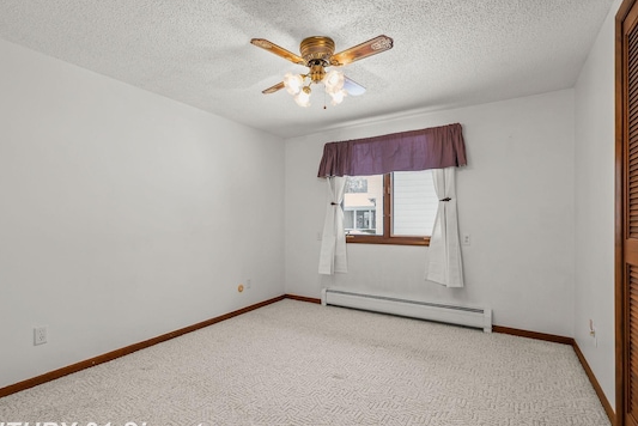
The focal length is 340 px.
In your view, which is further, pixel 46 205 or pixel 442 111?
pixel 442 111

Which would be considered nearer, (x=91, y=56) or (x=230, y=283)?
(x=91, y=56)

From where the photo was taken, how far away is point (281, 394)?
2.29m

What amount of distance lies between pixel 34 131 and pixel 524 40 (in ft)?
11.6

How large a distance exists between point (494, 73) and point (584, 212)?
1343 millimetres

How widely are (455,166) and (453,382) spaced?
2.26 meters

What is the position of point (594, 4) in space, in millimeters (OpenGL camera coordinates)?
(1561, 1187, -2080)

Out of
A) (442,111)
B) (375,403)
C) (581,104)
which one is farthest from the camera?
(442,111)

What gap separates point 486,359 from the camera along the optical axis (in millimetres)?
2950

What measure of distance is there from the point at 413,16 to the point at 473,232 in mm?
2469

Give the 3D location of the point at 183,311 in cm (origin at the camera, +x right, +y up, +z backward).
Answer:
(-144, -105, -350)

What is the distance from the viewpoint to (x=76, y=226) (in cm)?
260

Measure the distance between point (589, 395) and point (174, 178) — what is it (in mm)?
3795

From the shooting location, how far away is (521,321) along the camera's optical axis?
3577 mm

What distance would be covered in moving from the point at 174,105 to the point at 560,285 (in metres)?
4.21

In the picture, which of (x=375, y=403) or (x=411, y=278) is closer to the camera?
(x=375, y=403)

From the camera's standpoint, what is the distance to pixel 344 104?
3715mm

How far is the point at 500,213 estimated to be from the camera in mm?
3699

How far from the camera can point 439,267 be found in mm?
3900

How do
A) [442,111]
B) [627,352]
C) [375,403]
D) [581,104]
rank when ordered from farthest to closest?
[442,111] > [581,104] > [375,403] > [627,352]

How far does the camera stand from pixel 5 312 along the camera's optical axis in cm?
218

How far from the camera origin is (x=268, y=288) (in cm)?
475

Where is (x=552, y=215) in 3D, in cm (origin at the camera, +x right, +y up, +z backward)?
(225, -4, -346)
